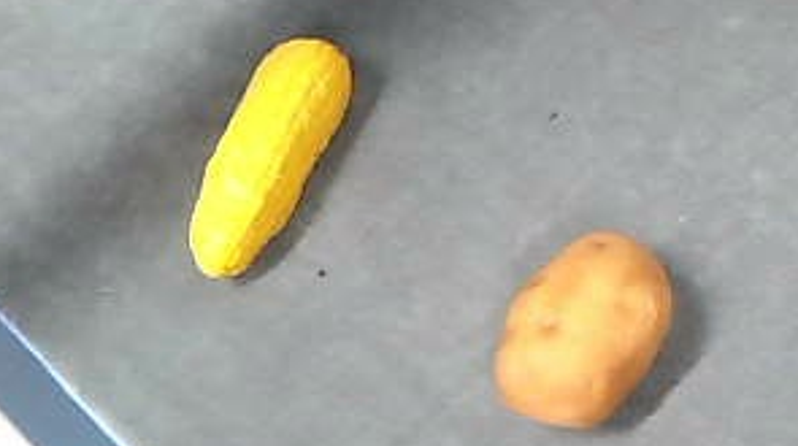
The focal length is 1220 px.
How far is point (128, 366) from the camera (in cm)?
56.8
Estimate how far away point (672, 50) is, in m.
0.617
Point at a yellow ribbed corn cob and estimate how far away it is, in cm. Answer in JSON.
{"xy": [271, 155], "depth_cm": 57.2}
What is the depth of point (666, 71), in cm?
61.1
